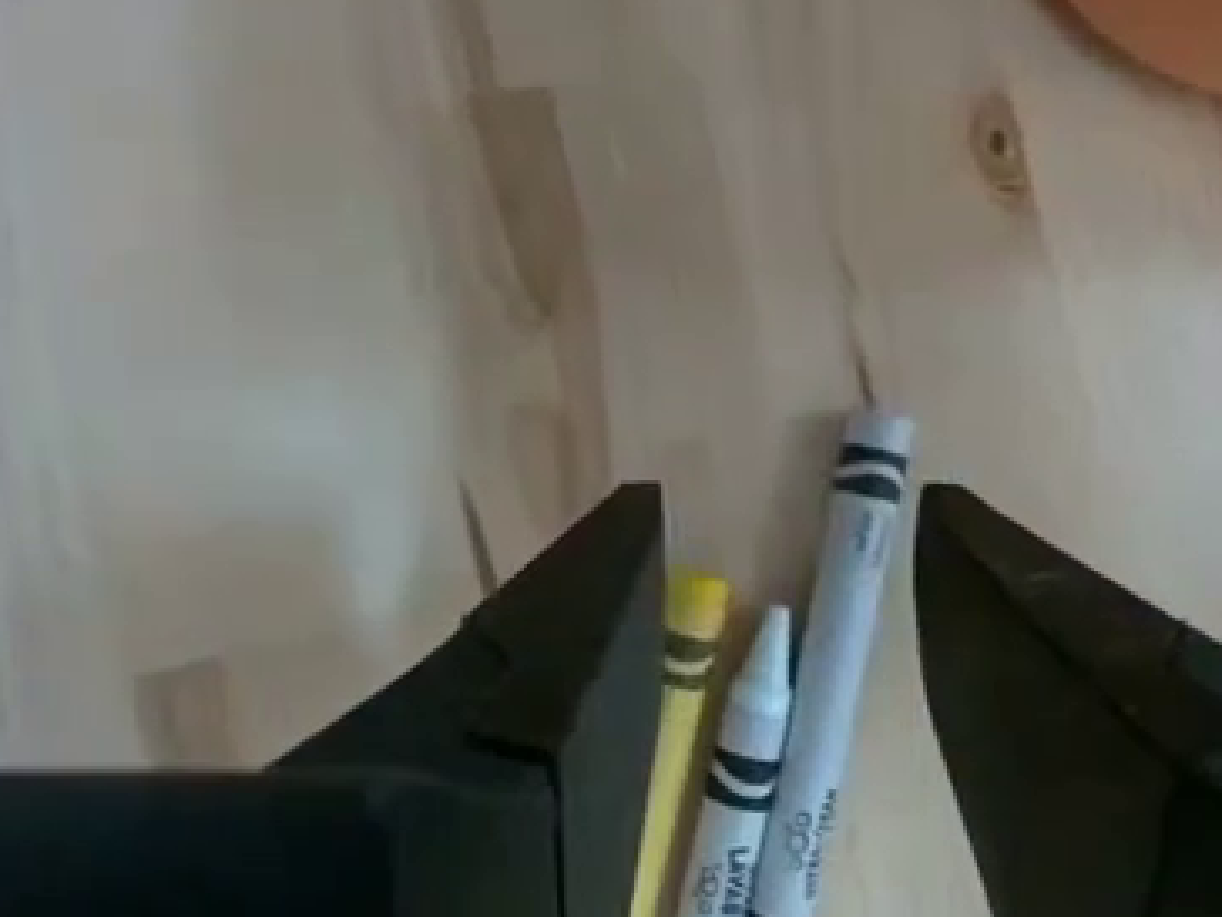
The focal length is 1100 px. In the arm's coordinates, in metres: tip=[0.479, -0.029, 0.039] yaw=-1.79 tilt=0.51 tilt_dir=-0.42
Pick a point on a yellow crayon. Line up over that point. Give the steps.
Yellow crayon: pixel (696, 602)
Spot straight below the gripper: (758, 542)
Gap right in the picture ≈ -0.009 m
Gap up in the picture ≈ -0.007 m
Picture right, in the arm's axes = (cos(yaw), sin(yaw)) = (cos(-1.79), sin(-1.79)) = (-0.217, -0.976)
Picture up, in the arm's axes = (-sin(yaw), cos(yaw)) = (0.976, -0.217)
Move = gap right · picture right + gap up · picture up = -0.009 · (-0.217, -0.976) + (-0.007) · (0.976, -0.217) = (-0.005, 0.010) m
Target = tip + move = (0.479, -0.029) + (-0.005, 0.010) = (0.474, -0.019) m
Distance to move = √((-0.005)² + 0.010²) = 0.011 m
Already lined up (within 0.02 m)? 0.011 < 0.02, so yes
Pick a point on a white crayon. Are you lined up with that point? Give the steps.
White crayon: pixel (884, 434)
Spot straight below the gripper: (758, 542)
Gap right in the picture ≈ 0.016 m
Gap up in the picture ≈ 0.015 m
Picture right, in the arm's axes = (cos(yaw), sin(yaw)) = (cos(-1.79), sin(-1.79)) = (-0.217, -0.976)
Picture up, in the arm's axes = (-sin(yaw), cos(yaw)) = (0.976, -0.217)
Move = gap right · picture right + gap up · picture up = 0.016 · (-0.217, -0.976) + 0.015 · (0.976, -0.217) = (0.011, -0.019) m
Target = tip + move = (0.479, -0.029) + (0.011, -0.019) = (0.490, -0.048) m
Distance to move = √(0.011² + (-0.019)²) = 0.022 m
Lined up (within 0.02 m)? 0.022 ≥ 0.02, so no
